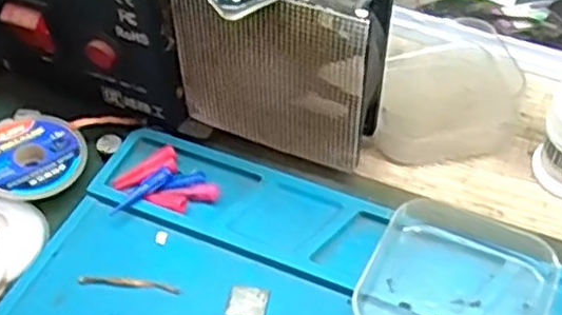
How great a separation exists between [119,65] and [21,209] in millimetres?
70

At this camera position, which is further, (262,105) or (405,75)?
(405,75)

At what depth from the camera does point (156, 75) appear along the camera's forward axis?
301mm

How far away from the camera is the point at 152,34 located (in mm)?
282

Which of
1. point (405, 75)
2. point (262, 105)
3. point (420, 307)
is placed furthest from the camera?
point (405, 75)

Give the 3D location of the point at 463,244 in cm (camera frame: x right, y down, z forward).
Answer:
(7.1, 3.4, 27.9)

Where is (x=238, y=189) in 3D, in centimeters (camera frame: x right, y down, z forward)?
(-1.8, 1.3, 30.4)

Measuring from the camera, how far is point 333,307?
268 mm

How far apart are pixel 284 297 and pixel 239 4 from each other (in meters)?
0.109

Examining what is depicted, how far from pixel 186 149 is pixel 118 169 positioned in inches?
1.18

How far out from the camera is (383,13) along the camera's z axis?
0.264m

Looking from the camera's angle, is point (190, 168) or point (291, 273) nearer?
point (291, 273)

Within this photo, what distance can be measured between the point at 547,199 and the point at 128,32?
186mm

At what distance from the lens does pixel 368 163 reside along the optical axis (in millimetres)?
318

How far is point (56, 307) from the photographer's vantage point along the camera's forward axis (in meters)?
0.274

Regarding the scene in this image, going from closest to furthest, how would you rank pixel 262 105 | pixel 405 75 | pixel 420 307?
pixel 420 307
pixel 262 105
pixel 405 75

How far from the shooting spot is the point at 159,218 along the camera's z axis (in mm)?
297

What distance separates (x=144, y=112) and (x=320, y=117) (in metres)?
0.082

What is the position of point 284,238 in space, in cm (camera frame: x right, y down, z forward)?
(0.1, 3.2, 28.6)

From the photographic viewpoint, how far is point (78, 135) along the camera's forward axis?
0.320m

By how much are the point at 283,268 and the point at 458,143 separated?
9.8cm

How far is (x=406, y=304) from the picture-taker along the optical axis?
26.3cm
